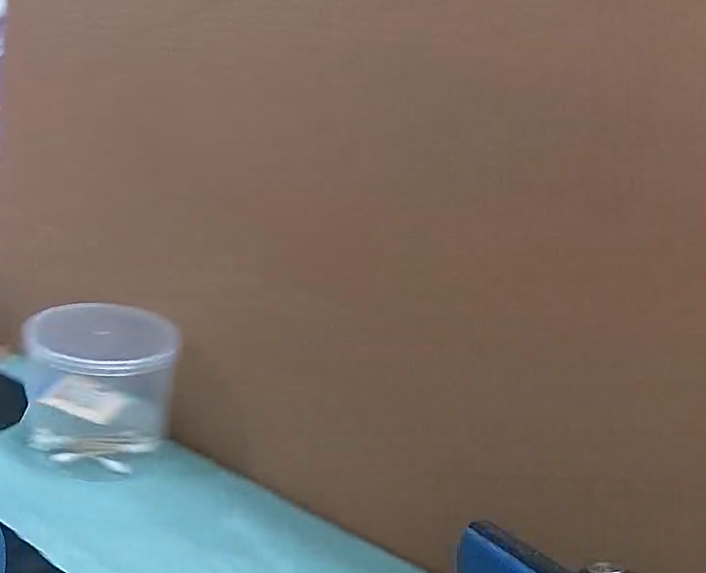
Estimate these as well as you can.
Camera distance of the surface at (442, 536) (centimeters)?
Approx. 35cm.
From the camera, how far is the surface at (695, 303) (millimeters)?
Approx. 271mm.
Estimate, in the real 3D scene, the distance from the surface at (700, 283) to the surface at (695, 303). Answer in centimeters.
Approx. 1cm.
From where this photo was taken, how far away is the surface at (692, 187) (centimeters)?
Approx. 26cm.
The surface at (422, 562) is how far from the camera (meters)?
Approx. 0.37m.
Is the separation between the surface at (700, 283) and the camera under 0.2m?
No.
